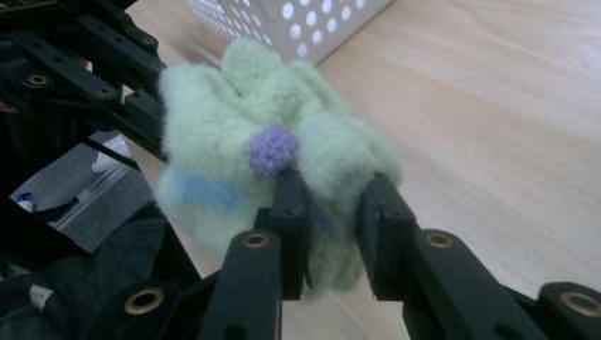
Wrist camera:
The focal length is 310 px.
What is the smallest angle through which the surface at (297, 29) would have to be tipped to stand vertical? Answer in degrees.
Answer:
6
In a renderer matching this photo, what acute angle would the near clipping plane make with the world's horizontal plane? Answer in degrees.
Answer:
38
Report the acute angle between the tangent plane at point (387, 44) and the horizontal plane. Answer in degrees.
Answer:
0
